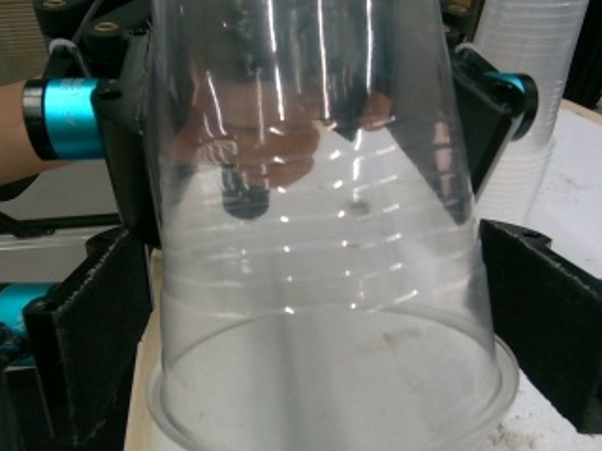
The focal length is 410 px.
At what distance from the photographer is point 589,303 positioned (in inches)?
2.82

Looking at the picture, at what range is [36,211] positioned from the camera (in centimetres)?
165.3

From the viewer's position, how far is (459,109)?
0.076 meters

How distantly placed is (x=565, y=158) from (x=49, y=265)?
151.6 cm

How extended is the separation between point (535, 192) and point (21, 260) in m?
1.635

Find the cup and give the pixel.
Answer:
(311,282)

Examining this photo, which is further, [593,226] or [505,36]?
[593,226]

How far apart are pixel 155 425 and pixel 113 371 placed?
0.524 feet

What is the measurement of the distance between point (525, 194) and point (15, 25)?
2934 millimetres

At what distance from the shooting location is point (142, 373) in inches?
9.34

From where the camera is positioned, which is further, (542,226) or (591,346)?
(542,226)

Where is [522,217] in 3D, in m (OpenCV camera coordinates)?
(0.152, -0.006, 0.296)

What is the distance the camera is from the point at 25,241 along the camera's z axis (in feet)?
4.901

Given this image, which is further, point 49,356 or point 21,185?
point 21,185

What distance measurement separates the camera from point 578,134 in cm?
49.5

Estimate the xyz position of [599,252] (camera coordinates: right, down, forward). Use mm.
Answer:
(221, 20, 322)

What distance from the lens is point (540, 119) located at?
0.256 metres

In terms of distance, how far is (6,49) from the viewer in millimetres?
2298
